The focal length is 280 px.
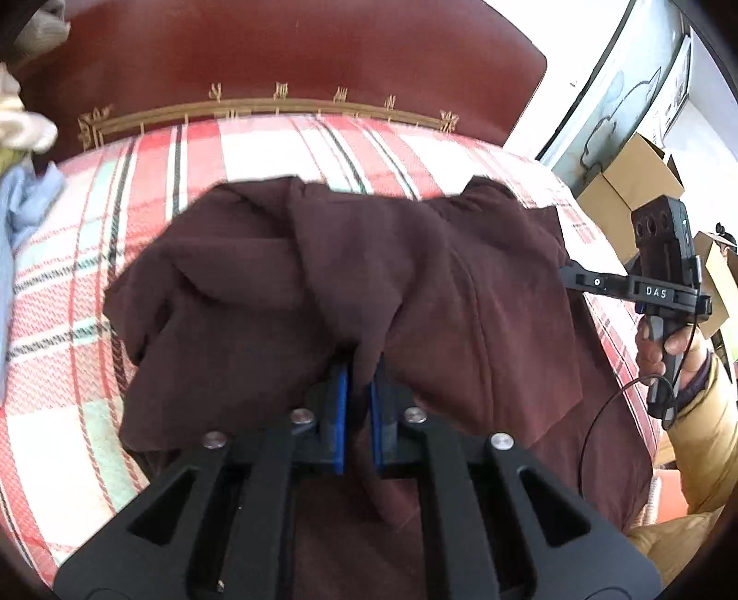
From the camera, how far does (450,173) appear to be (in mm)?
303

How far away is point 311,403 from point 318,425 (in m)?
0.01

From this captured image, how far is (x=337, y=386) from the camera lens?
94 millimetres

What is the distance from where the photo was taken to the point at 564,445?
0.15 metres

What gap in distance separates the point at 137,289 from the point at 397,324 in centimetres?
11.7

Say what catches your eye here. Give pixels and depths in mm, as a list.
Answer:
- dark maroon knit garment [351,296]: 121 mm

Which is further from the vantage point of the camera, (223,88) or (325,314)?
(223,88)

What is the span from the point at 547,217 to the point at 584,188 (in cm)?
104.3

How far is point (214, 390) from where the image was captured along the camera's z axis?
10.1 centimetres

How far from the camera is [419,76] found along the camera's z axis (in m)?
0.28

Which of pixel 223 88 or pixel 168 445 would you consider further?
pixel 223 88

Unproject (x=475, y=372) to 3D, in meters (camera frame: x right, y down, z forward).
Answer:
(0.058, 0.039, 0.132)

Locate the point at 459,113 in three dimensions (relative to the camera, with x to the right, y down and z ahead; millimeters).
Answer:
(155, -287, 364)

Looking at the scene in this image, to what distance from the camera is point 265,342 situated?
112 millimetres

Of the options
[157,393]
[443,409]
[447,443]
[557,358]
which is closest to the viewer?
[447,443]

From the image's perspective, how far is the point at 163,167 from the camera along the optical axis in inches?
6.78

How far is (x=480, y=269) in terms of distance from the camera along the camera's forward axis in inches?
6.40

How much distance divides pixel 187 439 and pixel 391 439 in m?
0.08
